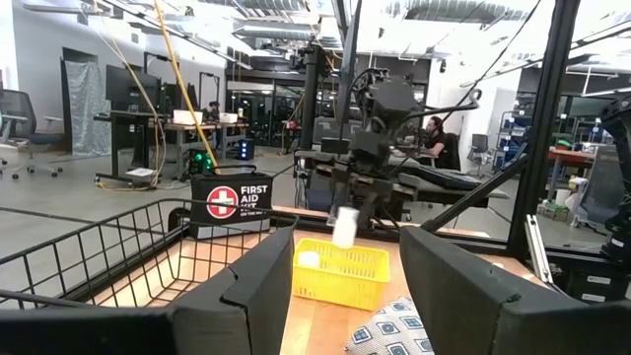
**How far from the camera would you say pixel (226,56) is?
A. 317 centimeters
B. 494 centimeters**
B

**Quick one: depth of pixel (182,193)?
A. 331 centimeters
B. 486 centimeters**
A

**Please estimate how far the bottle @ (344,227) lies from pixel (250,53).
A. 517 centimeters
B. 768 centimeters
C. 1143 centimeters
D. 1699 centimeters**
A

**Compare the depth of the bottle @ (344,227) and pixel (81,73). Which is farther?
A. the bottle @ (344,227)
B. pixel (81,73)**
B

